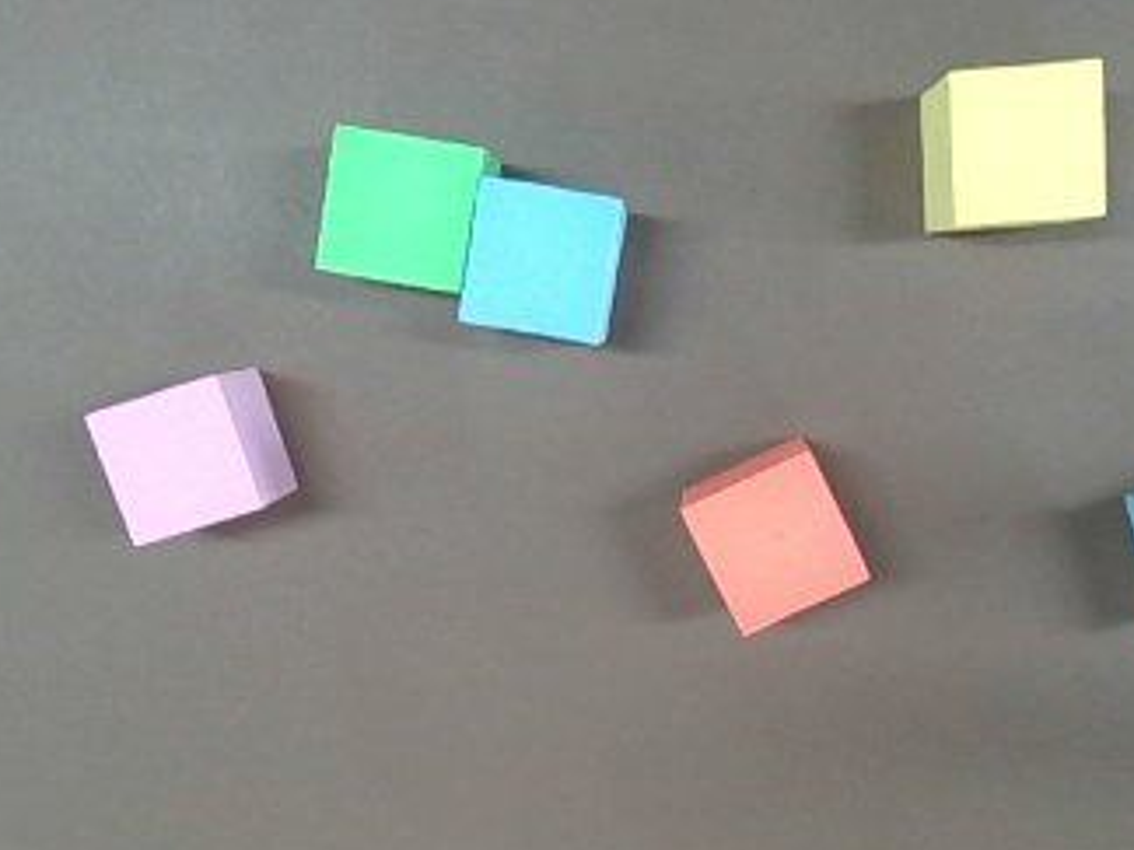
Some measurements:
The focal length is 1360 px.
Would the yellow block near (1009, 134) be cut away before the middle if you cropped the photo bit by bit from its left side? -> no
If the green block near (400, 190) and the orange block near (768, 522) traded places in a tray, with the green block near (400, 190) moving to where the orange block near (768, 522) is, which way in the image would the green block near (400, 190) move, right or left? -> right
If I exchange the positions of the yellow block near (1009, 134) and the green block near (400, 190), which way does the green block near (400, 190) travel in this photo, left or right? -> right
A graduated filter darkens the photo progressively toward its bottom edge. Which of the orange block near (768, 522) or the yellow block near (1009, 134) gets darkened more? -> the orange block
